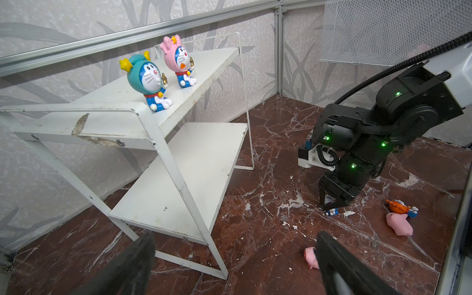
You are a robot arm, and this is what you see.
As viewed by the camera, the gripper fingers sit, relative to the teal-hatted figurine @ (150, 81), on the right.
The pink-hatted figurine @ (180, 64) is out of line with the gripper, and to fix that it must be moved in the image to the right.
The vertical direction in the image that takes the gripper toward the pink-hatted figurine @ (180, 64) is up.
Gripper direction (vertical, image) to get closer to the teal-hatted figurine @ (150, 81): up.
